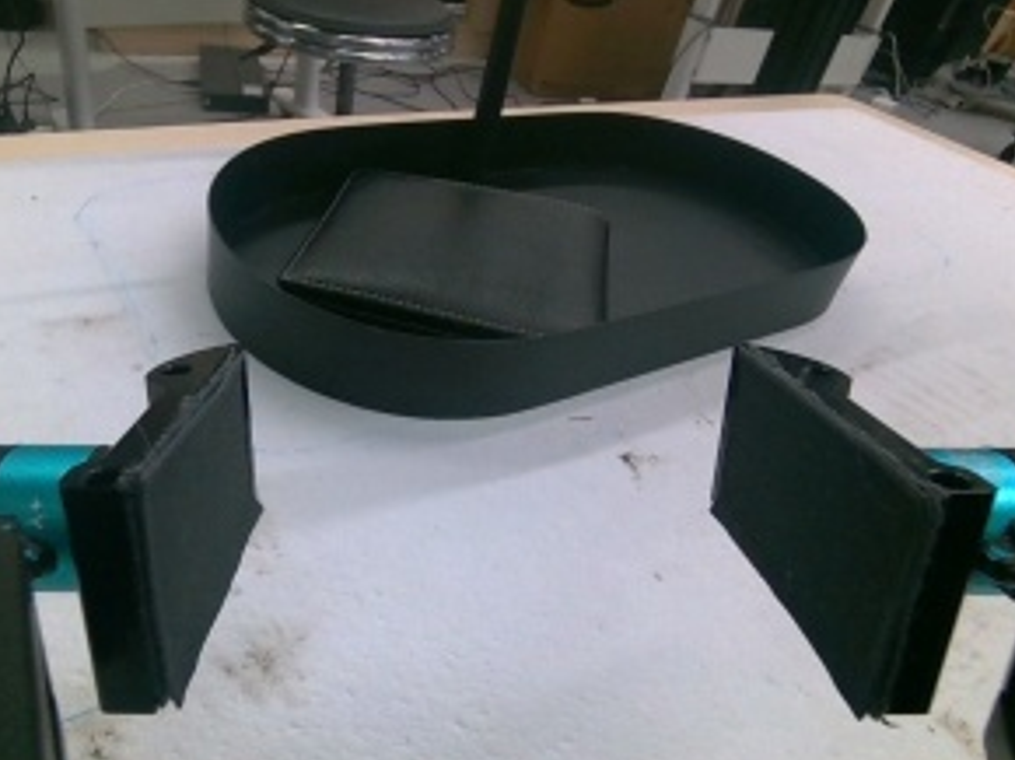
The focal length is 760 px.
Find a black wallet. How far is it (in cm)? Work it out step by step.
Location: (432, 257)
Edges: (309, 235), (603, 284)
Size in the image = √((603 − 309)² + (284 − 235)²) = 298 px
Actual size ≈ 11.2 cm
Distance from the camera = focal length × actual size ÷ size in the image = 760 × 11.2 ÷ 298 = 28.6 cm
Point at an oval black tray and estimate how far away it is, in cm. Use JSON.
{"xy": [736, 239], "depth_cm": 37.8}
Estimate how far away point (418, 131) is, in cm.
34.2
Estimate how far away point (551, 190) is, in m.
0.385
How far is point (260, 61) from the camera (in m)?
2.243
